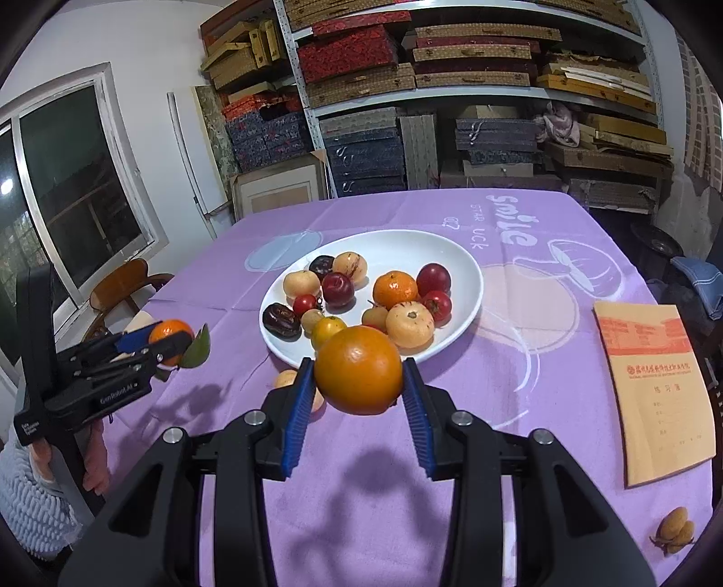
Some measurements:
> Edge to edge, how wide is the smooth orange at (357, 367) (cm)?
3.5 cm
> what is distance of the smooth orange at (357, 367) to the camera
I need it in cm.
10.0 cm
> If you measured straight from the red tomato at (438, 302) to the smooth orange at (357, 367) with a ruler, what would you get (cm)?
18.0 cm
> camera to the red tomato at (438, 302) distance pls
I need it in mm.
261 mm
